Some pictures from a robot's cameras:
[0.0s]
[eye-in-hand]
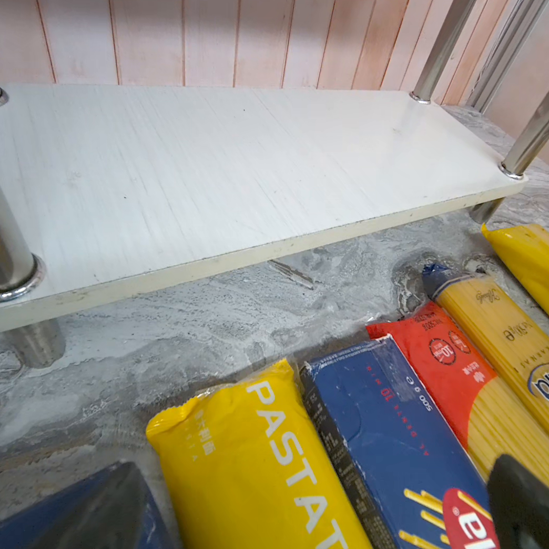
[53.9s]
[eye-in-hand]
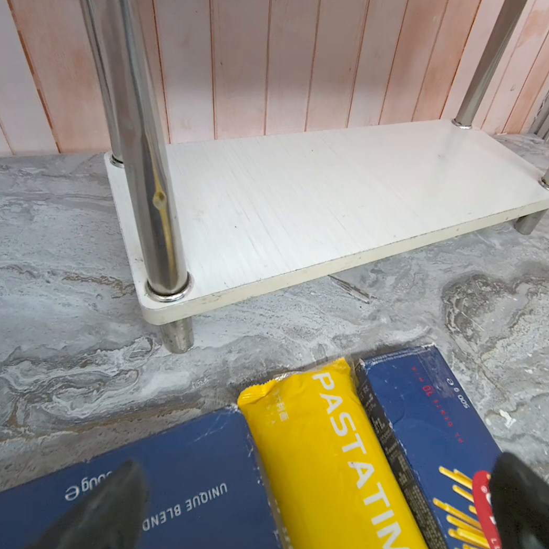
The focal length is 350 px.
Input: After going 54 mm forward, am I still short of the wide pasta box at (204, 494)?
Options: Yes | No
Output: No
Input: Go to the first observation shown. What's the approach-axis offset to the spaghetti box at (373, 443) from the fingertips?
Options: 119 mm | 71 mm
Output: 71 mm
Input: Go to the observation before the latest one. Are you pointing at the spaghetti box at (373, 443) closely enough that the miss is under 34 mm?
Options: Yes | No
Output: No
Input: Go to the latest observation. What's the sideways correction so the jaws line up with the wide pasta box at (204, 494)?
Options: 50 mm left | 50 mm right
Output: 50 mm left
